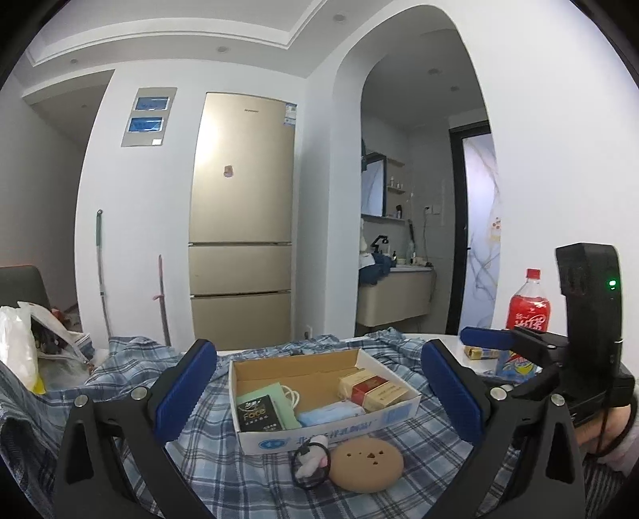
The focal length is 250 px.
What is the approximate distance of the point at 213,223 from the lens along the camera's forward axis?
3.521 ft

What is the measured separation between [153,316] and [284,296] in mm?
968

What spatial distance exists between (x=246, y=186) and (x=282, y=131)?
1.244 feet

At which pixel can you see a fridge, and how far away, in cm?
(244, 220), 114.3 cm

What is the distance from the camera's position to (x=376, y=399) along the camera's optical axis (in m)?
0.28

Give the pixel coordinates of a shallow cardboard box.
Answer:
[399, 411]

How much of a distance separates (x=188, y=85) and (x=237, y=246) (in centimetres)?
141.8

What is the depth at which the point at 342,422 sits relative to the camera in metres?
0.24

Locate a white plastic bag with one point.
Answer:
[20,351]

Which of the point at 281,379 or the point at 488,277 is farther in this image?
the point at 488,277

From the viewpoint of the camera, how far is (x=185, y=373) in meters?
0.08

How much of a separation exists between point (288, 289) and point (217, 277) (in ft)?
1.25

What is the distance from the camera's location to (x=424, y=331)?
2223 millimetres

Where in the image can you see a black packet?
(256, 413)

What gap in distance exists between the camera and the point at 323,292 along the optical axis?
1.53 m

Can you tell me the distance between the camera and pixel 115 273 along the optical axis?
1221 mm

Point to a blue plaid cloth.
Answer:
[224,471]

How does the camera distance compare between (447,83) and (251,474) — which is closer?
(251,474)

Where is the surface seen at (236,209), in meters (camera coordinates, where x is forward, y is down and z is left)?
(1.119, -0.290, 0.404)

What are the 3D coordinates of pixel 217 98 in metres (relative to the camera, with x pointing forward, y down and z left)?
(0.975, -0.898, 0.539)

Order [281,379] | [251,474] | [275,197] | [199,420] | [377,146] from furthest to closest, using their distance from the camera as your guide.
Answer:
1. [377,146]
2. [275,197]
3. [281,379]
4. [199,420]
5. [251,474]

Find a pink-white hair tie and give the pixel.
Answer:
[314,465]

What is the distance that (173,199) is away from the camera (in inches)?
54.18
